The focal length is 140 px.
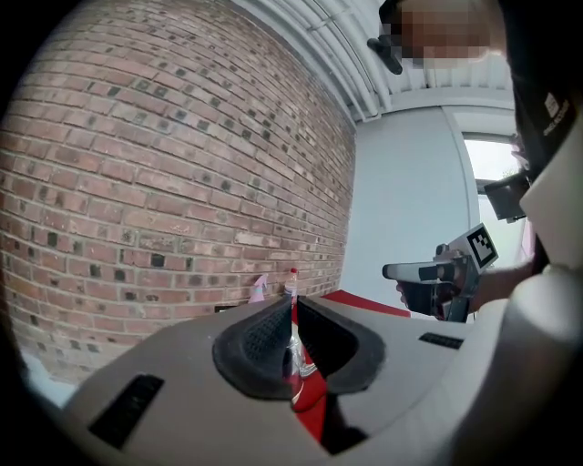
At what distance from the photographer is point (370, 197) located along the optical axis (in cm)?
119.1

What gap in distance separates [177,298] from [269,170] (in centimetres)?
60.9

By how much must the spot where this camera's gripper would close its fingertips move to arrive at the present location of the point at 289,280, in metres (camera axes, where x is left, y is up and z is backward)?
(0.033, -0.216, -0.599)

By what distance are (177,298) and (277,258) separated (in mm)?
447

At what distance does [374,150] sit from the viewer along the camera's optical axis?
3.956 feet

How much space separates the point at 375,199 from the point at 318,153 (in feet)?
2.347

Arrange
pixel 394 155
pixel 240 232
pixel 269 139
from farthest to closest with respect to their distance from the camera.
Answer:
pixel 394 155 > pixel 269 139 > pixel 240 232

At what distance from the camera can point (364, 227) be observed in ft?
3.884

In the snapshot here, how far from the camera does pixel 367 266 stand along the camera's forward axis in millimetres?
1108

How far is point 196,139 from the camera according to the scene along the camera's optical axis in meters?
0.348

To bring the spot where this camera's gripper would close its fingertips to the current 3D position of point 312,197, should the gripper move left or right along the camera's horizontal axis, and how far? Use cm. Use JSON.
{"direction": "right", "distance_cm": 10.8}

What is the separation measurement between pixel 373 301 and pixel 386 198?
898 mm

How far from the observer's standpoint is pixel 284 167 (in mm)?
641

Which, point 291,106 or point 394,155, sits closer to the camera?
point 291,106

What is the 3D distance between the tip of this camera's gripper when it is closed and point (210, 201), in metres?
0.448

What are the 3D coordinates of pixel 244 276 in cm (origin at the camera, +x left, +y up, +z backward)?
(20.4, -19.0, -53.5)

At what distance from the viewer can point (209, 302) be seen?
428 millimetres

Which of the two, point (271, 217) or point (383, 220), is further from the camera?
point (383, 220)

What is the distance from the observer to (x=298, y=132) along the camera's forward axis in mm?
682

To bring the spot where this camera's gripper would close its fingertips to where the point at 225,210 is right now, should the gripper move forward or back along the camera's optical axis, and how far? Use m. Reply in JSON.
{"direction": "forward", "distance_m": 0.349}

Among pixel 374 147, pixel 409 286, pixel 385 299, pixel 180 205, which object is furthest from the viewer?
pixel 374 147

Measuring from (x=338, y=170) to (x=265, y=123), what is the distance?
0.716 meters

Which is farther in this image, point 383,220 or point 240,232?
point 383,220

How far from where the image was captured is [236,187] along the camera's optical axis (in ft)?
1.571

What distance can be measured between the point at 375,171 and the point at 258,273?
4.508 feet

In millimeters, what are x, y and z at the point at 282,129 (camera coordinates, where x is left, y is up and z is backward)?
(56, 511, -603)

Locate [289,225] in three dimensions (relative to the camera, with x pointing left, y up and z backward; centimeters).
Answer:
(2.4, 2.7, -69.7)
